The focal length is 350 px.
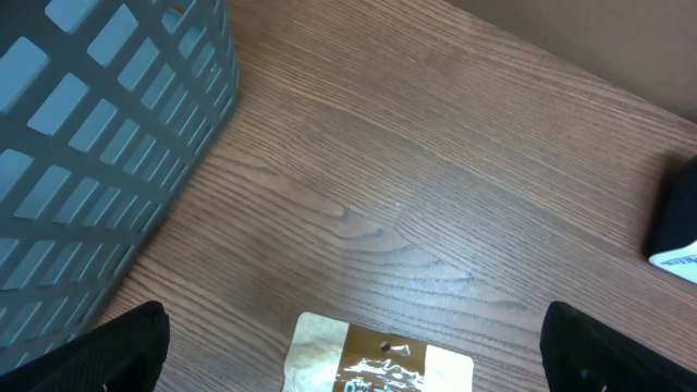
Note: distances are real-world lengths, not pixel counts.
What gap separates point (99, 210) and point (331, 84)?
232 mm

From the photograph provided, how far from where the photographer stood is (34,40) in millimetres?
126

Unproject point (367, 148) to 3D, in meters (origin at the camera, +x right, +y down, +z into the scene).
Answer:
(0.017, -0.046, 0.343)

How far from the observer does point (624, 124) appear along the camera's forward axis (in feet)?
1.192

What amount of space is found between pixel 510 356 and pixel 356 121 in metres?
0.257

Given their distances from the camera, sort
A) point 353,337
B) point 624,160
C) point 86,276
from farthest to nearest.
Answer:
1. point 624,160
2. point 353,337
3. point 86,276

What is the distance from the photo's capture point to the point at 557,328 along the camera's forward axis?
0.088 meters

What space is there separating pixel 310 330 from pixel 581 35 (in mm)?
382

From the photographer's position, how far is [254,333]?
0.302 meters

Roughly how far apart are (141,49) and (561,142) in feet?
1.207

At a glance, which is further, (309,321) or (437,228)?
(437,228)

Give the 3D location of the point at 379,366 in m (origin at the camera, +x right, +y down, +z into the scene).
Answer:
(0.024, 0.139, 0.288)

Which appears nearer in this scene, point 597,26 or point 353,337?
point 353,337

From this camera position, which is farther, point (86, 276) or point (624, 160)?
point (624, 160)

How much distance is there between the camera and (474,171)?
34.4cm

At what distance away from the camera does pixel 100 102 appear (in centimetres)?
16.9

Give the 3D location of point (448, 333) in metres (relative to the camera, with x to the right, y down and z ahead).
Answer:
(0.087, 0.121, 0.311)

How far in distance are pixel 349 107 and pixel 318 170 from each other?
0.072 metres

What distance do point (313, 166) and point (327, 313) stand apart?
0.134m

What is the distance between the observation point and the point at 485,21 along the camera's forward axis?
15.04 inches

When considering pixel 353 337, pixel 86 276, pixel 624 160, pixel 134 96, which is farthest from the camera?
pixel 624 160

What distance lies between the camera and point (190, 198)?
1.061ft

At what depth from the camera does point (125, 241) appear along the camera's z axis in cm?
25.1
